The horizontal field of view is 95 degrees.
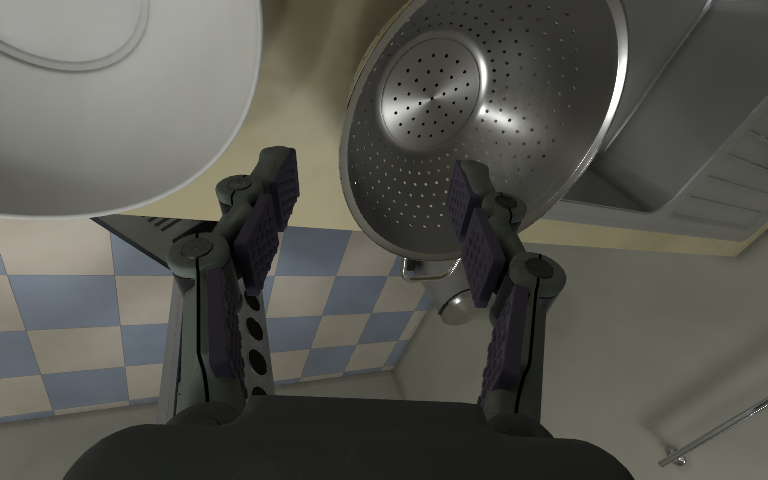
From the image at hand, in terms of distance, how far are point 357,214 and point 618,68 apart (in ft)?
0.754

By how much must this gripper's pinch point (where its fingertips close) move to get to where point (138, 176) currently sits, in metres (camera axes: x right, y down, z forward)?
(-0.168, -0.027, 0.108)

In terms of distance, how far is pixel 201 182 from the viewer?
34.2 centimetres

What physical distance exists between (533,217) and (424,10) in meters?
0.210

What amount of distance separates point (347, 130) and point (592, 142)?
22.8 centimetres

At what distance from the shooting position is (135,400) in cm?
186.0

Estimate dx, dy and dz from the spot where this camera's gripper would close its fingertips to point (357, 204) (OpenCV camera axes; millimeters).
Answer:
(-17, -10, 134)

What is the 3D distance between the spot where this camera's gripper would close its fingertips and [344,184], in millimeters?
117

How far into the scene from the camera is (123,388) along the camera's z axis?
5.812 feet

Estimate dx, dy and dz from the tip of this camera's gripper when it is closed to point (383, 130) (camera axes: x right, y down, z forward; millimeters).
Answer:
(3, -91, 211)

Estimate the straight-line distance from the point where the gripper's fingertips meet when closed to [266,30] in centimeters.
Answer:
22.6

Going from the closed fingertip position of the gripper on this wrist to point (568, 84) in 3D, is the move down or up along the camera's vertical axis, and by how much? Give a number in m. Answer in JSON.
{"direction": "up", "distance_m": 0.121}

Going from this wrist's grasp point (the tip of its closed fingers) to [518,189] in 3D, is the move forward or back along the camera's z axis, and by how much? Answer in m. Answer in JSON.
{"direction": "forward", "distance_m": 0.228}

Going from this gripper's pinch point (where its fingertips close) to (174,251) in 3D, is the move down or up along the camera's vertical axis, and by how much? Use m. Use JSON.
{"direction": "down", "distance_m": 0.020}

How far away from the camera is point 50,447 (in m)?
1.630

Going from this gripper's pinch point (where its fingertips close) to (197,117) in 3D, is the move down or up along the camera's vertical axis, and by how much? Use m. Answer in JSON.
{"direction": "up", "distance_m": 0.070}

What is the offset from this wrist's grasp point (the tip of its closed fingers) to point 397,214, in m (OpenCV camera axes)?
(0.017, -0.008, 0.209)

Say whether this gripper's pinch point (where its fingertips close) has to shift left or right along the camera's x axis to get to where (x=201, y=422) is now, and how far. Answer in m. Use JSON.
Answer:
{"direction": "left", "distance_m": 0.026}

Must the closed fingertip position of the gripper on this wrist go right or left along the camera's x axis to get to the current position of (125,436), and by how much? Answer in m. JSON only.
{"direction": "left", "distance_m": 0.030}

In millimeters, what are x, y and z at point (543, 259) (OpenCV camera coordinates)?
(45, 5, 99)
